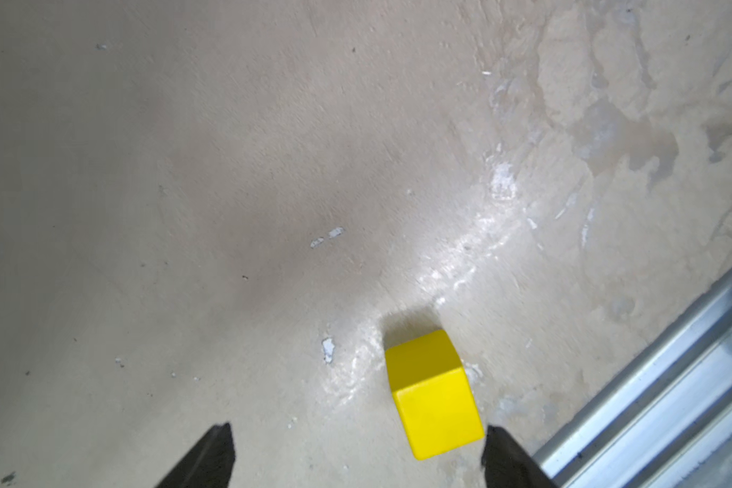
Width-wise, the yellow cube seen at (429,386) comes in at three centimetres.
